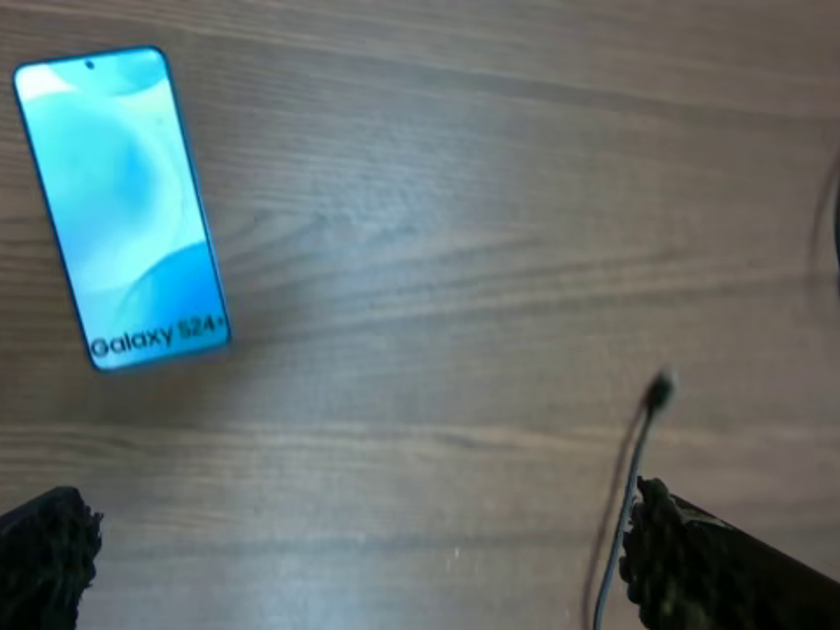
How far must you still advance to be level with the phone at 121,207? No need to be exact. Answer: ~0.21 m
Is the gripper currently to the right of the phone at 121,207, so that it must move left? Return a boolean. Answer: true
